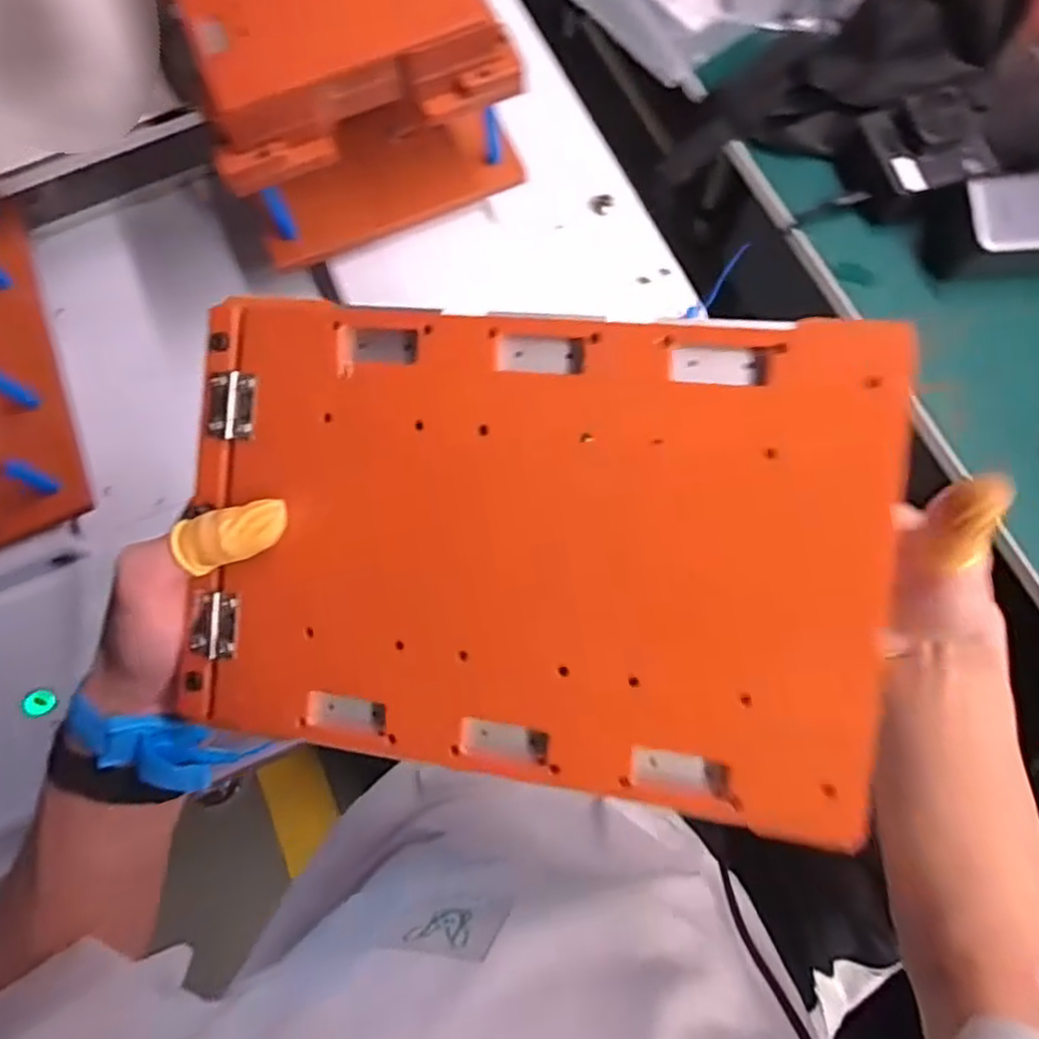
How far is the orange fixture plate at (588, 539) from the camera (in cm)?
25.4
